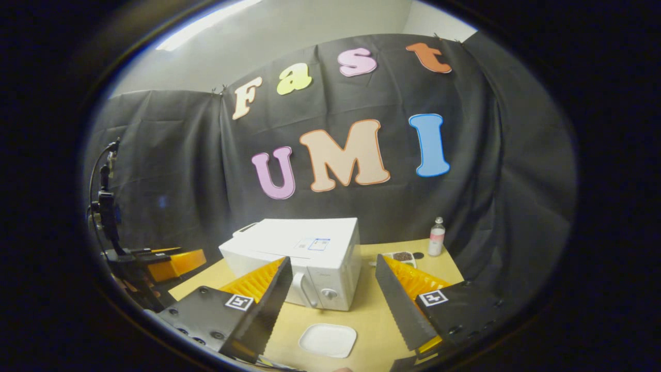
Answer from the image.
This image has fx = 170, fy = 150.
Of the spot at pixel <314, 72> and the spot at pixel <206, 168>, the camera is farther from the spot at pixel <206, 168>.
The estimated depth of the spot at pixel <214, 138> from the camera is 1042 millimeters.
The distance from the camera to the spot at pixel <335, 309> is 358 millimeters.
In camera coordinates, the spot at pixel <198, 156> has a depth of 929 millimeters.
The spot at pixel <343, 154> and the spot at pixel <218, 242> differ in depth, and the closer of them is the spot at pixel <343, 154>.
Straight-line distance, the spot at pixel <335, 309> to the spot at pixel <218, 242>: 1127 millimeters.
